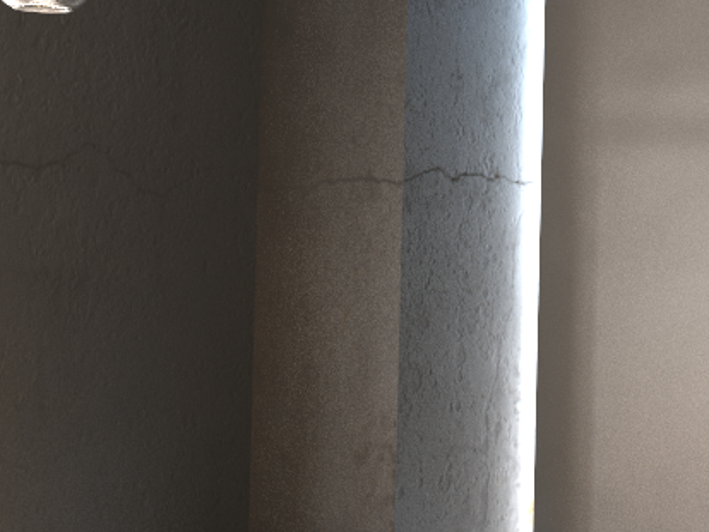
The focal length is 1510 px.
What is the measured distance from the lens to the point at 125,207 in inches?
161

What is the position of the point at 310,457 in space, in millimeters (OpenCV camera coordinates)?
(-111, 505, 4120)

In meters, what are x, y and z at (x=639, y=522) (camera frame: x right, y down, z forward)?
(0.70, 0.63, 3.72)

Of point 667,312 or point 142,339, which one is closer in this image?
point 667,312

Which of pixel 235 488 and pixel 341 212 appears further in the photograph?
pixel 235 488

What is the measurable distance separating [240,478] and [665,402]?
1311 mm

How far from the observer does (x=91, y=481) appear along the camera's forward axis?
4.10 m

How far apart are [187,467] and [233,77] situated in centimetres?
108

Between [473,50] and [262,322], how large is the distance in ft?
3.30

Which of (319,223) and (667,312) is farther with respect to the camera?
(319,223)

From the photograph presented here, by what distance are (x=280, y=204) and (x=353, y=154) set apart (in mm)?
374

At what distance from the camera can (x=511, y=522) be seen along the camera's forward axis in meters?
4.04

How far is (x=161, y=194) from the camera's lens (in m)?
4.15

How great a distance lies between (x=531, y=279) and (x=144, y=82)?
1.16 metres

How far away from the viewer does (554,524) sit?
13.0 ft

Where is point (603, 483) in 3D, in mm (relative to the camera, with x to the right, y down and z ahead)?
(625, 544, 3815)

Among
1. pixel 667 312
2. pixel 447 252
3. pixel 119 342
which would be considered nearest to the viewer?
pixel 667 312

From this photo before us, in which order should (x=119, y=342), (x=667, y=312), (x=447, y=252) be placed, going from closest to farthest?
1. (x=667, y=312)
2. (x=447, y=252)
3. (x=119, y=342)

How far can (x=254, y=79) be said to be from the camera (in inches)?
169

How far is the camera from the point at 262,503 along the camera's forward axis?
432 cm

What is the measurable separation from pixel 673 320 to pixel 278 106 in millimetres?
1292

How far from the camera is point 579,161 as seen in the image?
3.85 meters

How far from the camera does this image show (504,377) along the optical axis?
3990 mm
